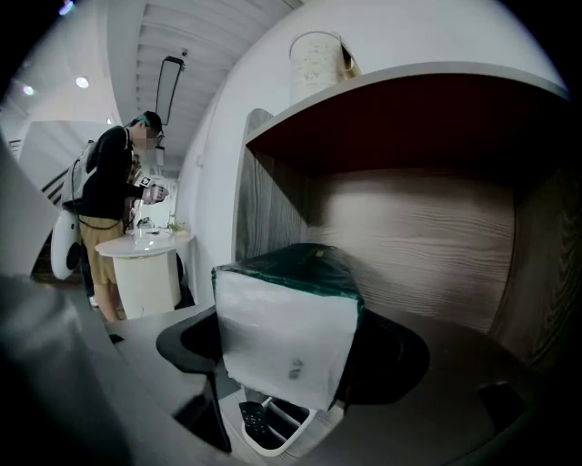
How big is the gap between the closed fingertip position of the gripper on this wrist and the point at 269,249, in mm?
81

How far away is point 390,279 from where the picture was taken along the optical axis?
148mm

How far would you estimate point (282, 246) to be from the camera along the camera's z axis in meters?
0.194

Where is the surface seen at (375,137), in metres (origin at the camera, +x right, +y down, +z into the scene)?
(0.078, -0.089, 0.101)

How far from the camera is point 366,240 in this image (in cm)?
17.3

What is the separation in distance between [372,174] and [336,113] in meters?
0.115

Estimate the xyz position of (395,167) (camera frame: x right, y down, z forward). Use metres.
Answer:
(0.136, -0.085, 0.145)

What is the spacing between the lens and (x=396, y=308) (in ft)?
0.453

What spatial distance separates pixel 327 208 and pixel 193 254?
1.166 meters

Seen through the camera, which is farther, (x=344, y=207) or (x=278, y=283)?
(x=344, y=207)

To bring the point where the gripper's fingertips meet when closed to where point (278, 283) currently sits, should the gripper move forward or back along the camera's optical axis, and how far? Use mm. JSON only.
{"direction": "back", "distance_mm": 43}

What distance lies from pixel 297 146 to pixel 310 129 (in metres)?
0.034

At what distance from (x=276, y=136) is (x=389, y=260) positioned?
7.64 inches

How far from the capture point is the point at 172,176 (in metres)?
2.926

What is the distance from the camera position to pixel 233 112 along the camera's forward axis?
0.547 metres

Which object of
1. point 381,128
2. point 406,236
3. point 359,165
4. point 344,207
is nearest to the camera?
point 381,128

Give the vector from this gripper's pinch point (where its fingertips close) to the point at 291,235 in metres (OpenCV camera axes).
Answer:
(0.008, -0.049, 0.099)

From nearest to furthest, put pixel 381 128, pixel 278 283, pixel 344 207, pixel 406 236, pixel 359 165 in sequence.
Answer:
pixel 278 283 → pixel 381 128 → pixel 406 236 → pixel 359 165 → pixel 344 207

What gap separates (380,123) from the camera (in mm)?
81

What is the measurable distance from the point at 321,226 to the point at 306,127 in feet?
0.475

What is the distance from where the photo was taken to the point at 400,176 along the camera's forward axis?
0.141 m

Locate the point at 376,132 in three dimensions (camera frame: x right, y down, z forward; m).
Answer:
(0.074, -0.088, 0.093)

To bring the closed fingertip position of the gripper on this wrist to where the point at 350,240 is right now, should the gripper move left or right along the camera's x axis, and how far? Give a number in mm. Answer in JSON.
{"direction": "right", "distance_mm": 92}

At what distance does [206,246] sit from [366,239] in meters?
0.754

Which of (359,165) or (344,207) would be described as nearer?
(359,165)

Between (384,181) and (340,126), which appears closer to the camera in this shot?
(340,126)

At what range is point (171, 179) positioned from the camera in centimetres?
291.9
